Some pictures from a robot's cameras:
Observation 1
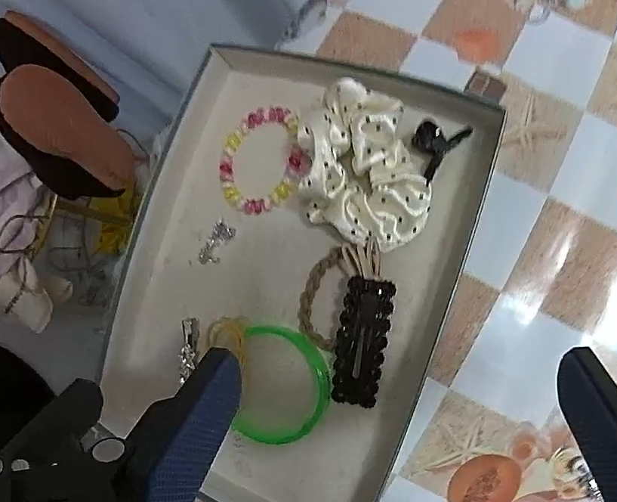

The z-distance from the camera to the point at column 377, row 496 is 24.2 centimetres.
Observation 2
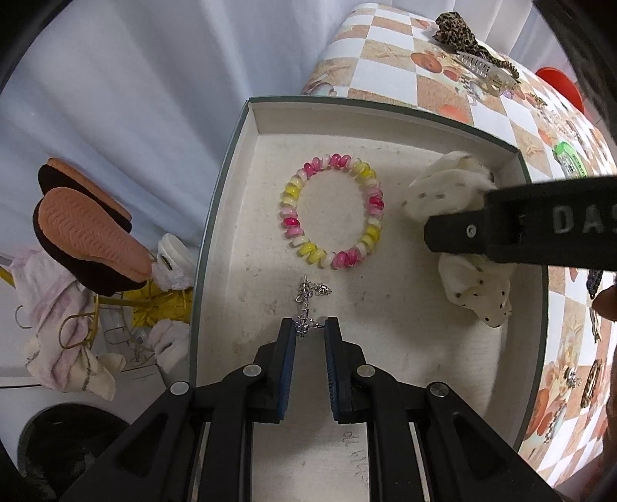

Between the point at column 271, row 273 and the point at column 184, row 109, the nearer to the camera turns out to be the point at column 271, row 273.
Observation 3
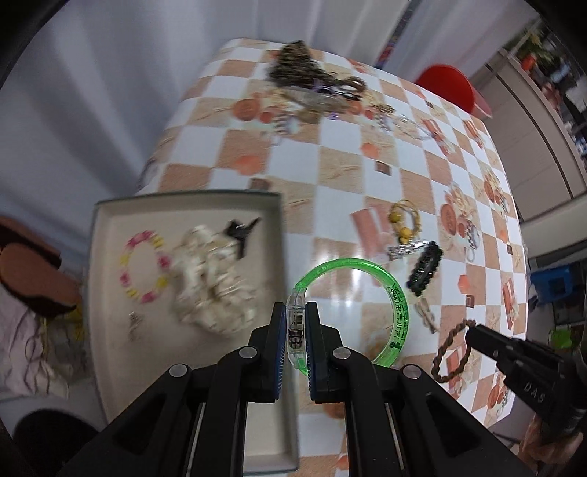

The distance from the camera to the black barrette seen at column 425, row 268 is 26.1 centimetres.
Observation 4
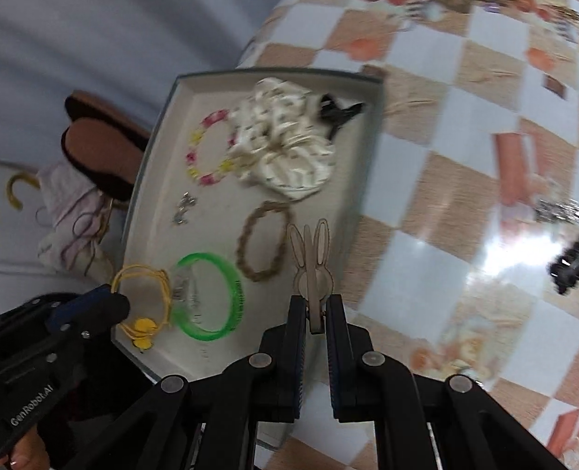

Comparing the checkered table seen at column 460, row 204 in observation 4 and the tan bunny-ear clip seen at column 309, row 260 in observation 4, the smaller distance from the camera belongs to the tan bunny-ear clip.
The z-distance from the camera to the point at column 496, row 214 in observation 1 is 26.6 centimetres.
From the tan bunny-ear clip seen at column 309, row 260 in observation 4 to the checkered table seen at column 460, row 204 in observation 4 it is 13.0 centimetres.
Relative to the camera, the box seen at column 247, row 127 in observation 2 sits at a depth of 13.5 centimetres.
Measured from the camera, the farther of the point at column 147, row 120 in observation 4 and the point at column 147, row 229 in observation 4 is the point at column 147, row 120 in observation 4.
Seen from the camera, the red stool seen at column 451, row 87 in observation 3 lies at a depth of 66.0 centimetres.
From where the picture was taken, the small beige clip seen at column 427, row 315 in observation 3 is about 25.4 centimetres away.
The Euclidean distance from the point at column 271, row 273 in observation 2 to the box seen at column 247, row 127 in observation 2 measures 9.7 centimetres.
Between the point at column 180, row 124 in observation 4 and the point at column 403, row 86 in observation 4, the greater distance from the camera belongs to the point at column 180, row 124 in observation 4.
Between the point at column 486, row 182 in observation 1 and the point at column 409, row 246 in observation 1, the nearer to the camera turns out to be the point at column 486, row 182 in observation 1.
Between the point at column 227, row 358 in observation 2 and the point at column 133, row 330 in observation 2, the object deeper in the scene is the point at column 133, row 330 in observation 2.
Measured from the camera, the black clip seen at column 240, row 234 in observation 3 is 21.6 centimetres away.
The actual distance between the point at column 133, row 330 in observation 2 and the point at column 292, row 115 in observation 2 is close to 82.6 centimetres.
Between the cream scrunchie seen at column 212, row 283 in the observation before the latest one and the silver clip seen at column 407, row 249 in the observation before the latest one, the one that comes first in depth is the cream scrunchie.
